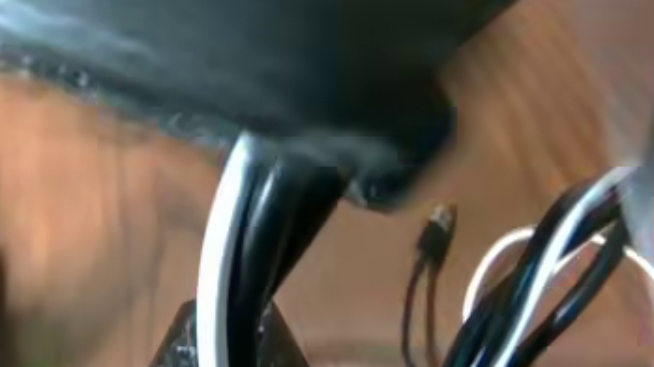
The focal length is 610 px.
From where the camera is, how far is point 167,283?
0.413 m

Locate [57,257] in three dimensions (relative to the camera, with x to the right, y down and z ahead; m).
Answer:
(-0.212, 0.059, 0.455)

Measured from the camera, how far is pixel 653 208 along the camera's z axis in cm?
34.7

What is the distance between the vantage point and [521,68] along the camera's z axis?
408 mm

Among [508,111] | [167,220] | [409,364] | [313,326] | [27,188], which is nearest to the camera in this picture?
[409,364]

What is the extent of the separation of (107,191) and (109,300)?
9.2 cm

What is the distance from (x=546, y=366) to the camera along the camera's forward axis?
1.084ft

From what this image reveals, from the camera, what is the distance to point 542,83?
40.0cm

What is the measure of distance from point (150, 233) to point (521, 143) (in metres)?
0.255

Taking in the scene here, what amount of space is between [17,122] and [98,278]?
0.702ft

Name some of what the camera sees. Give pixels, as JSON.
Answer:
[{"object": "cables", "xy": [555, 313]}]

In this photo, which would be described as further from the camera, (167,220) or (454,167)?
(167,220)

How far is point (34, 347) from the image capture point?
1.385ft

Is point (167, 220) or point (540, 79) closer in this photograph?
point (540, 79)

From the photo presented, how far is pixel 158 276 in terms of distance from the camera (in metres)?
0.419

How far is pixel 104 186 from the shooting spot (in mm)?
473

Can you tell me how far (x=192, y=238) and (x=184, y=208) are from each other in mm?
26

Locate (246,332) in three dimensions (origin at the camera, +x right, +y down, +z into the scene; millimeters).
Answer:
(-10, 19, 78)
